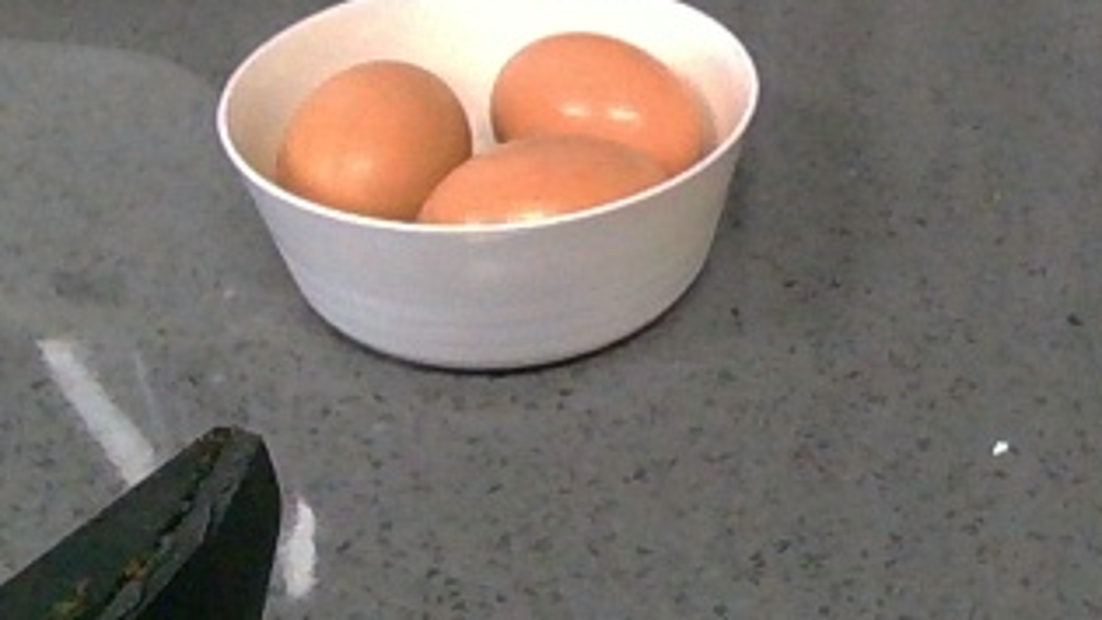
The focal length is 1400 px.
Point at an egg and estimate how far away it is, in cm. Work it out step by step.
Location: (575, 82)
Edge pixels: (498, 75), (711, 119)
Size in the image = √((711 - 498)² + (119 - 75)²) = 217 px
Real size ≈ 5.3 cm
Distance from the camera = focal length × real size / size in the image = 1400 × 5.3 / 217 = 34.2 cm
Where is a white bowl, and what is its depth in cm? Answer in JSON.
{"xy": [474, 299], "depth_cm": 27.6}
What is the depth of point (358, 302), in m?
0.286
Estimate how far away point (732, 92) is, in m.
0.321
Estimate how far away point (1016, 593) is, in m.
0.247
